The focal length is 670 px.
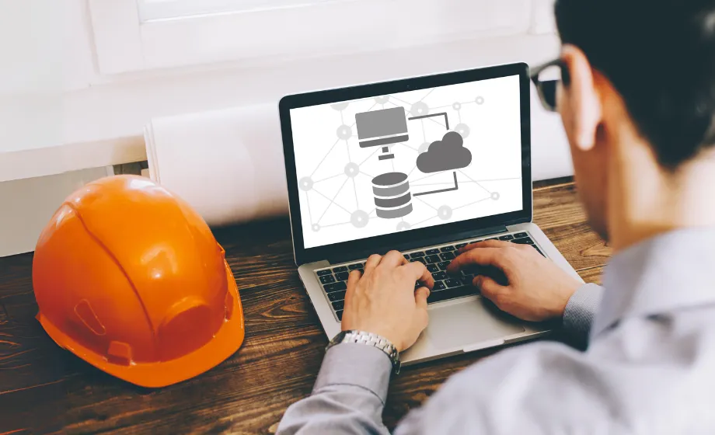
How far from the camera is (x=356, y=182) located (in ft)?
3.44

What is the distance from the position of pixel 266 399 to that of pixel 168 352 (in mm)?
144

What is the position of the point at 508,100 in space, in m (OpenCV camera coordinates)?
(0.24, -0.19, 1.08)

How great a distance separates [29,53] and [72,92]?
10 cm

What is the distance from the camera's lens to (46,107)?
1228 mm

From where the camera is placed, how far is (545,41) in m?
1.48

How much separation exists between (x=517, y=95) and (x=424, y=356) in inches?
18.3

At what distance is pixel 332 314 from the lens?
0.95 m

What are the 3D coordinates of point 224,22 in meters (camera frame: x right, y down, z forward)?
(-0.26, -0.37, 1.29)

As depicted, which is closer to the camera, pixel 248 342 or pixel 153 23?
pixel 248 342

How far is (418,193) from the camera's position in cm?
107

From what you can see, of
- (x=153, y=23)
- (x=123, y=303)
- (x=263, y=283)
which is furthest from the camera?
(x=153, y=23)

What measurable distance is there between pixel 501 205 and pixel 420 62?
0.42 metres

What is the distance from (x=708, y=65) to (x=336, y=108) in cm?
59

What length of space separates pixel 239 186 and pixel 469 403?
2.28 feet

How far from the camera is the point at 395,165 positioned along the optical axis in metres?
1.06

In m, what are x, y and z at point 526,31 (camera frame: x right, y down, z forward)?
(0.38, -0.42, 1.52)

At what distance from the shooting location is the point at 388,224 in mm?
1068

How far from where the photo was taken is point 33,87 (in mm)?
1244

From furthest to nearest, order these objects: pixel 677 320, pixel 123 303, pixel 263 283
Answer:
pixel 263 283 > pixel 123 303 > pixel 677 320

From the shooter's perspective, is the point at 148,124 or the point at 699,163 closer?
the point at 699,163

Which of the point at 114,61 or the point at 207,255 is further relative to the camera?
the point at 114,61

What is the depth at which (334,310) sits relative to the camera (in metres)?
0.95
